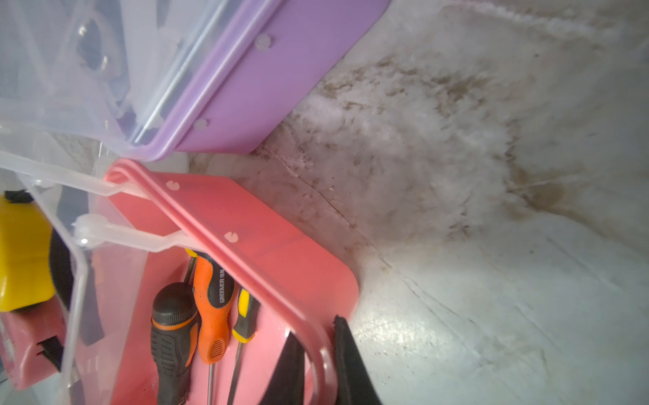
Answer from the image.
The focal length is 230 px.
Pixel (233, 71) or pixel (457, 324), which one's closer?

Pixel (233, 71)

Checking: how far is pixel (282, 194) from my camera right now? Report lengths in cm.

16.4 cm

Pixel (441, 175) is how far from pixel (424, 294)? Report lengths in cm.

6.3 cm

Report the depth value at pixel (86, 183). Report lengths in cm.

11.0 cm

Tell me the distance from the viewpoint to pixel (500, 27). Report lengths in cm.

10.6 cm

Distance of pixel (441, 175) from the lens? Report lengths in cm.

12.1 cm

